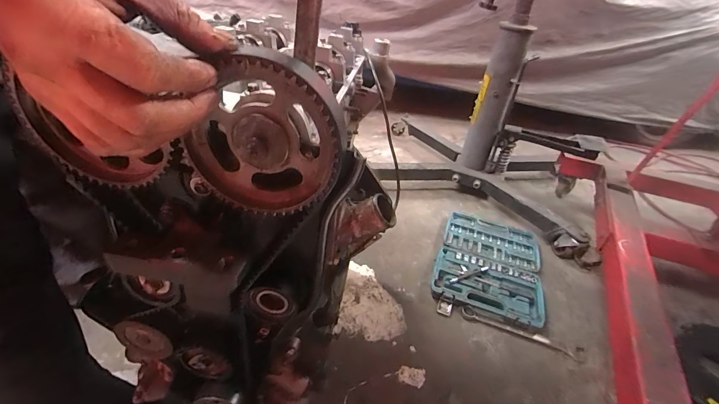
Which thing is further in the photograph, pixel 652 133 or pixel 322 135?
pixel 652 133

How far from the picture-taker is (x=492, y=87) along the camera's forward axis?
1.130 m

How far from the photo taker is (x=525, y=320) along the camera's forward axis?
32.85 inches

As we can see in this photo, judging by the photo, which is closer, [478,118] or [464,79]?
[478,118]

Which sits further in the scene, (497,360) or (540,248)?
(540,248)

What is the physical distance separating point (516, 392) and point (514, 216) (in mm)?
651

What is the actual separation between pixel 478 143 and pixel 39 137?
128.8 cm

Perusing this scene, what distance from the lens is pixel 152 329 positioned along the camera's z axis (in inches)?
14.66

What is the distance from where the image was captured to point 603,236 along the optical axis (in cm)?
95.4

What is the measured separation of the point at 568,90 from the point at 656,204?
74.3 centimetres

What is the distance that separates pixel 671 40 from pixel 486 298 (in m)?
2.104

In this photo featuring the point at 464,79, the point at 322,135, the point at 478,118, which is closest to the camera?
the point at 322,135

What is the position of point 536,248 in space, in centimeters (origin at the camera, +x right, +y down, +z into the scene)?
(56.7, 14.9, 107.6)

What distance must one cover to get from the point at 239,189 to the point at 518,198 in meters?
1.145

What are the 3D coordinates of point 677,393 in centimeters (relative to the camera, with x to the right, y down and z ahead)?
(50.0, 30.1, 52.9)

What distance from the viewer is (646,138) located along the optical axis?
81.46 inches

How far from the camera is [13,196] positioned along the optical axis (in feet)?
0.999

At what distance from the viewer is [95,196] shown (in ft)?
0.909

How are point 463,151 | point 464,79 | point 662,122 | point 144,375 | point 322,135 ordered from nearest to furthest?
point 322,135 < point 144,375 < point 463,151 < point 464,79 < point 662,122

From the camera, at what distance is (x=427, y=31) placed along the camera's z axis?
1650 mm

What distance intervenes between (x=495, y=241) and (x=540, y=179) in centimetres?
61.8

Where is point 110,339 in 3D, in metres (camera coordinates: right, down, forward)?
(-0.493, 0.272, 0.665)

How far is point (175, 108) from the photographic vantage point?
189 mm
